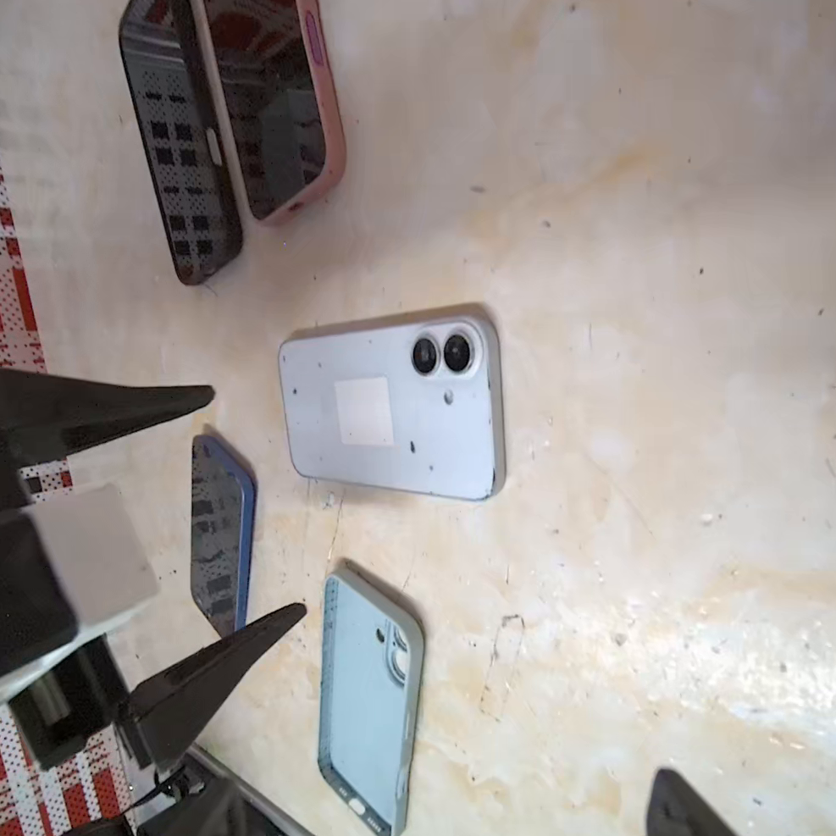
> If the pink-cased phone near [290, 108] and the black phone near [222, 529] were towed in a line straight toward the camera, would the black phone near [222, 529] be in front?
no
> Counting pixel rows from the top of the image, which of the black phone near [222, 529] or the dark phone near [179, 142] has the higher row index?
the black phone
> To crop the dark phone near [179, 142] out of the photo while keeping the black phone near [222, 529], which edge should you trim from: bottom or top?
top
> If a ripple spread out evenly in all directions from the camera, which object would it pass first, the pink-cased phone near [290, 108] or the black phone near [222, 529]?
the pink-cased phone
